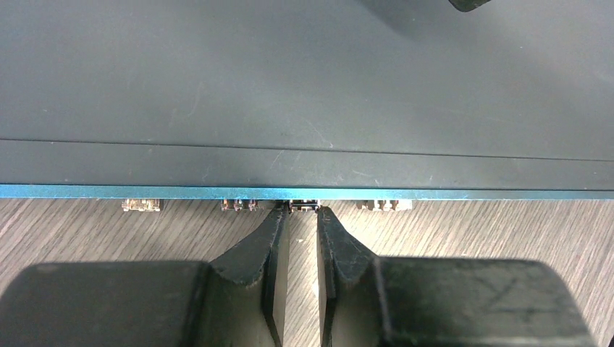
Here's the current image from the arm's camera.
> How far does the camera sit from the spot at x=600, y=139 in centimeters? Digits only.
16.3
> Is the separation between the spot at x=507, y=49 and the camera under 21 centimetres? (yes/no)
Yes.
> Camera distance of the spot at x=467, y=95 in centimeters? Digits only.
14.8
> depth check: the spot at x=389, y=217 beyond the spot at x=282, y=254? (yes/no)
Yes.
> Calculate the distance from the spot at x=389, y=217 to the spot at x=282, y=254. Use centimeters. Digits only.
9.8
> between the spot at x=152, y=203 and the spot at x=55, y=199 which is further from camera
spot at x=55, y=199
> Estimate the real-world distance between the spot at x=600, y=139 and the spot at x=507, y=49. Use centimeters. Digits only.
7.0
